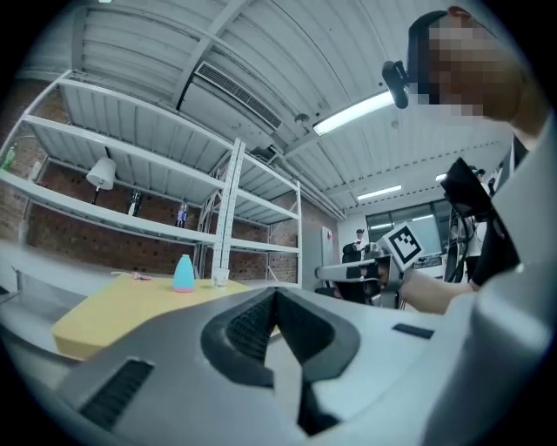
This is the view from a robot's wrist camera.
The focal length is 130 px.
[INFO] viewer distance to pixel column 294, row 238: 267.8 centimetres
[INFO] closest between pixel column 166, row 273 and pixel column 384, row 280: pixel column 384, row 280
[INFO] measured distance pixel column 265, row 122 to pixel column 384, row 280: 203.6 centimetres
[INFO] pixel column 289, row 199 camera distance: 281.0 centimetres
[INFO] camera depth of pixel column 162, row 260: 101.1 centimetres
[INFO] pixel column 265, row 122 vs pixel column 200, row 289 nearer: pixel column 200, row 289
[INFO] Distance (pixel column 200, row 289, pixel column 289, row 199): 252.7 centimetres
